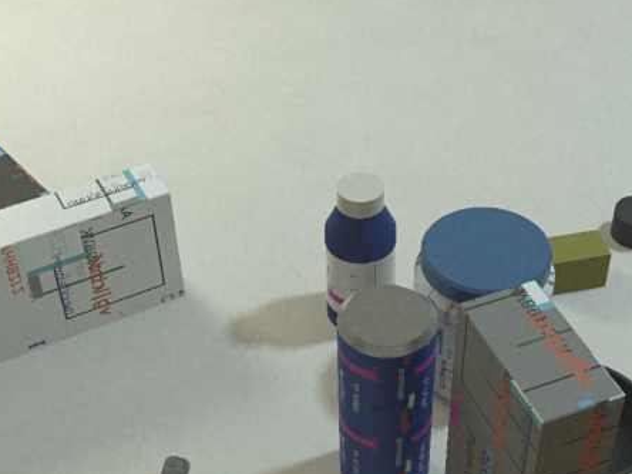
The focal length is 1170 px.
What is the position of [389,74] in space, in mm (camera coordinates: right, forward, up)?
(63, 1014, 139)

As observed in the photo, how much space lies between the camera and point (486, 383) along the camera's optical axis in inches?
21.86

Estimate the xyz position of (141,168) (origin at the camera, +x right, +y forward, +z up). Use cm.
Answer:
(-11.4, 77.4, 4.4)

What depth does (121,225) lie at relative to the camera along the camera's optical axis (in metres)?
0.752

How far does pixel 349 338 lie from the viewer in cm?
59.7

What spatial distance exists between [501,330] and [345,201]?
19.8cm

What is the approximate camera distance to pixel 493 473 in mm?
578

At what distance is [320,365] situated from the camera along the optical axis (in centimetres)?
76.2

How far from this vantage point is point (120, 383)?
2.476ft

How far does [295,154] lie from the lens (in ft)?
3.060

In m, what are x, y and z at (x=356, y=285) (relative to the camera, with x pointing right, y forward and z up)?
(0.026, 0.752, -0.031)

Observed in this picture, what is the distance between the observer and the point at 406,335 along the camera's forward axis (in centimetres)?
59.4

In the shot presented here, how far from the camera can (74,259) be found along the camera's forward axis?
2.462 ft
